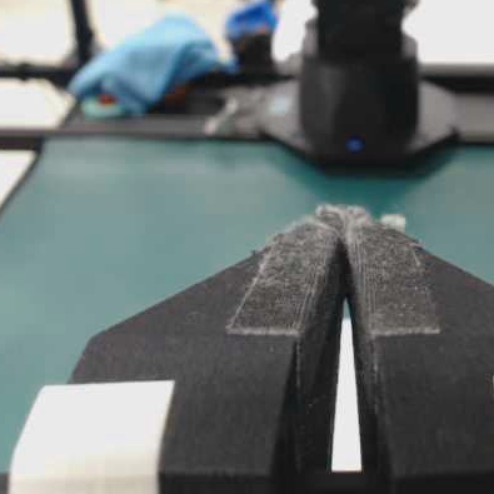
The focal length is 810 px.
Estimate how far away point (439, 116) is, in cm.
81.4
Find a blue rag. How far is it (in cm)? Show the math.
Pixel: (158, 59)
Opposite edges: (83, 101), (208, 37)
Size in pixels = √((208 − 83)² + (101 − 37)²) = 140 px
Real size ≈ 14.9 cm
Depth = focal length × real size ÷ size in pixels = 810 × 14.9 ÷ 140 = 86.2 cm
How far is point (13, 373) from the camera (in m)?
0.519
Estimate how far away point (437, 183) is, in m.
0.754
